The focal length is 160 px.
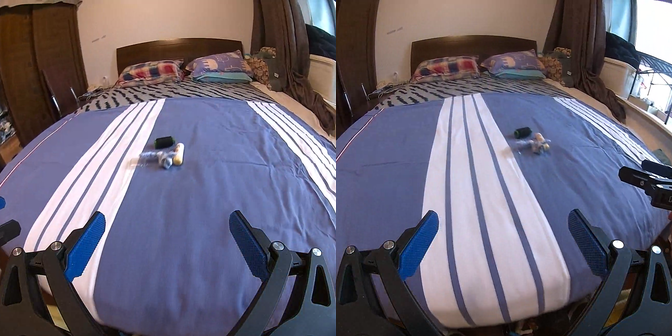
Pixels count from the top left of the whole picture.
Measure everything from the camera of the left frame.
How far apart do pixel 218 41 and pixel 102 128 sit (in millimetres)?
1651

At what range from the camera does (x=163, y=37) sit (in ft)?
4.53

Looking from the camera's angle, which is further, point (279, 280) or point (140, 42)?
point (140, 42)

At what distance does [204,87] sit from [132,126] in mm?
763

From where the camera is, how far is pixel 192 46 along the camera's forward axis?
4.504 ft

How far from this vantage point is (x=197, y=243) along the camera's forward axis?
0.21 metres

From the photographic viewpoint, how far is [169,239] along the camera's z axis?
216 millimetres

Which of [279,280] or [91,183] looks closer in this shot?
[279,280]

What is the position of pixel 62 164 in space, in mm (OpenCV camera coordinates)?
(-332, -14, 425)

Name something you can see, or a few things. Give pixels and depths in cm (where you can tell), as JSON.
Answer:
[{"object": "wooden wardrobe", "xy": [24, 77]}, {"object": "dark headboard", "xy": [179, 49], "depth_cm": 141.7}, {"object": "clear crumpled plastic bottle", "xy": [146, 158]}, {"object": "pale yellow tube", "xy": [178, 154], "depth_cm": 36.9}]

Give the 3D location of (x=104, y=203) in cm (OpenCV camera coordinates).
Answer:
(-12.2, 6.8, 28.7)

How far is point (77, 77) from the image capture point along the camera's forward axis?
5.346ft

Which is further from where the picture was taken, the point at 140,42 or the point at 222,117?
the point at 140,42

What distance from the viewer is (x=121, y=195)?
29.9cm

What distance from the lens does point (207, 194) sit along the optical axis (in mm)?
277

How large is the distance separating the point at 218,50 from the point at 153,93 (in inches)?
41.29

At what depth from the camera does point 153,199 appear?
28.3cm

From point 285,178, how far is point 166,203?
0.901ft
